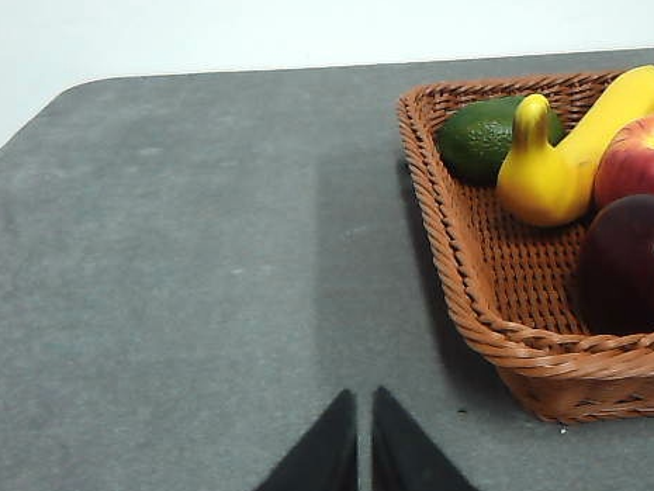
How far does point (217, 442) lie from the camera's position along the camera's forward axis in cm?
27.2

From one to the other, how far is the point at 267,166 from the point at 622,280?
30.3 cm

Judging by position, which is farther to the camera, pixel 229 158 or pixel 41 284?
pixel 229 158

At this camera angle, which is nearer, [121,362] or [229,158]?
[121,362]

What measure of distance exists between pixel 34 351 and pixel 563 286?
273 mm

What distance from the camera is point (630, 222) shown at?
0.874ft

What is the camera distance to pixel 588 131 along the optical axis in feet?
1.213

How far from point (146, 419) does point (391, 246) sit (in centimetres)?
17.5

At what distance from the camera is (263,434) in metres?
0.274

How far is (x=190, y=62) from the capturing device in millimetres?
711

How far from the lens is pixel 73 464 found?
0.268 meters

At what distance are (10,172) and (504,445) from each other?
0.438 meters

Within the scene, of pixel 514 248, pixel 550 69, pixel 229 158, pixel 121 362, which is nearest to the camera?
pixel 121 362

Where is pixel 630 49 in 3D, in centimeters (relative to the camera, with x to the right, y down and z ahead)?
(34.1, -22.0, 70.6)

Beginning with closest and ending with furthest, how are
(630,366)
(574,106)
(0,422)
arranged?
(630,366) < (0,422) < (574,106)

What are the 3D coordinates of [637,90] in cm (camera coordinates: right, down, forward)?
(19.6, -9.8, 39.5)

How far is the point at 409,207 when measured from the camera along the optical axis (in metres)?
0.431

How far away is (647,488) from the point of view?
235mm

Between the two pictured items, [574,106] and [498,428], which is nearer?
[498,428]

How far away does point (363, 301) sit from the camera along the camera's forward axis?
34.6 cm

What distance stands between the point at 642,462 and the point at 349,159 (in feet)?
1.043

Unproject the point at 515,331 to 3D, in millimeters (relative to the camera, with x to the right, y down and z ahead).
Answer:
(66, 30, 219)

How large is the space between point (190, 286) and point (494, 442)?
19.3 centimetres
